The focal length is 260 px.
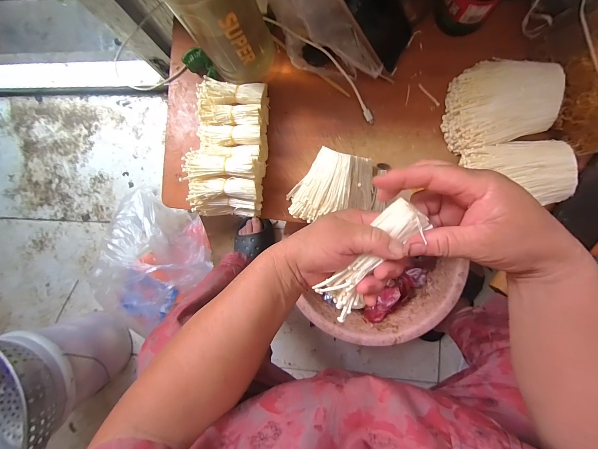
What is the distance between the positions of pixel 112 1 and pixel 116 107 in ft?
1.343

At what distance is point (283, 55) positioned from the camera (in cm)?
47.4

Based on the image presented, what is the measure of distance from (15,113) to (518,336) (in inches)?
54.45

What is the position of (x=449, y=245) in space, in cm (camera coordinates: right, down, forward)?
(11.8, 1.6, 20.5)

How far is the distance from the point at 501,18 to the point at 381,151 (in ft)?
0.877

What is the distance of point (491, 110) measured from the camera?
1.237 feet

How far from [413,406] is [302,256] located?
0.517 feet

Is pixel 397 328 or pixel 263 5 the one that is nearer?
pixel 263 5

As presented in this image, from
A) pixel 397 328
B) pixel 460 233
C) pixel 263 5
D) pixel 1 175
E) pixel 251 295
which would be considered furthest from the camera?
pixel 1 175

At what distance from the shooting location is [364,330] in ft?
1.920

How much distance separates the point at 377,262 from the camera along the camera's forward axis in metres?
0.242

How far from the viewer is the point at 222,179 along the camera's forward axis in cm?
42.7

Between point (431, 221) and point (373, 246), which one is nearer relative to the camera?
point (373, 246)

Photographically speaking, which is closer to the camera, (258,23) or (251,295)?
(251,295)

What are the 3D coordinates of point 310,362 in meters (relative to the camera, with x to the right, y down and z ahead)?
(0.033, 0.399, 0.757)

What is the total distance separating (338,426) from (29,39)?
160.6cm

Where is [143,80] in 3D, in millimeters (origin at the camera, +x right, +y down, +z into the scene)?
(-465, -431, 782)

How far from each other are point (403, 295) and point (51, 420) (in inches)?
30.83

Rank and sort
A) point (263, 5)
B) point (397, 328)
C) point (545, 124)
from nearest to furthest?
1. point (545, 124)
2. point (263, 5)
3. point (397, 328)

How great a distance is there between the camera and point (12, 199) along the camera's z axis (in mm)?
862

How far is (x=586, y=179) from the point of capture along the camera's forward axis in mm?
418

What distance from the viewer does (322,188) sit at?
0.408 metres

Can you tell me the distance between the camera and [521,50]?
16.23 inches
